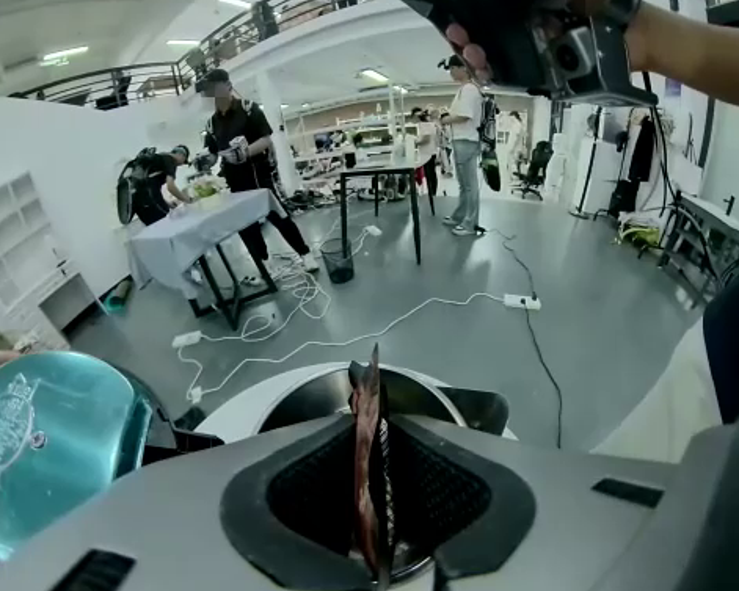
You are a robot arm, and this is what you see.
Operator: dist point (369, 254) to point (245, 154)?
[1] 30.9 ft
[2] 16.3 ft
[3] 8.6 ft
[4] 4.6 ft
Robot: 4
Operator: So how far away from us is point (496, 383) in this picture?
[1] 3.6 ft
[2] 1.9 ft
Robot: 1
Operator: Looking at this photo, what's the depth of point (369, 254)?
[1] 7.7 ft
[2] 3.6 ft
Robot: 1
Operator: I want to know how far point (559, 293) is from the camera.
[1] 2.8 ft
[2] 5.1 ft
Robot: 2
